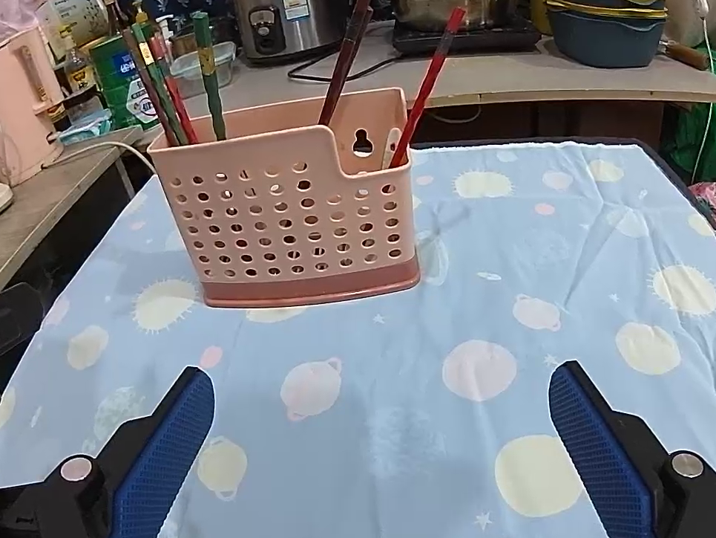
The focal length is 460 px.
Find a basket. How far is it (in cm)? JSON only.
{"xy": [288, 213], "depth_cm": 32.0}
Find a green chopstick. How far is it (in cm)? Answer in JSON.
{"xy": [201, 21], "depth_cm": 21.0}
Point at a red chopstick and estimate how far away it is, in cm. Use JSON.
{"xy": [362, 12], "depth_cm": 24.6}
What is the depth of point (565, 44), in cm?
73.4
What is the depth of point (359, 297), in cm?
36.1
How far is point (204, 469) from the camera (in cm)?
25.4
